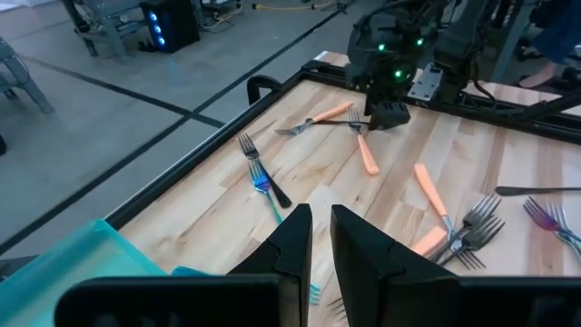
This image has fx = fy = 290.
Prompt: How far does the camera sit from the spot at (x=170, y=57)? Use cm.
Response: Approx. 310.8 cm.

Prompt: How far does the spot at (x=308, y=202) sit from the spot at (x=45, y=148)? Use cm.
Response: Approx. 243.0 cm.

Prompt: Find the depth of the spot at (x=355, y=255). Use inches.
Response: Approx. 2.9 in.

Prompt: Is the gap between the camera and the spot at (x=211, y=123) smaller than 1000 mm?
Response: Nope.

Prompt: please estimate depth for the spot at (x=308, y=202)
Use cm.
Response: Approx. 49.1 cm.

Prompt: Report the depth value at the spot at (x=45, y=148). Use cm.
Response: Approx. 209.8 cm.

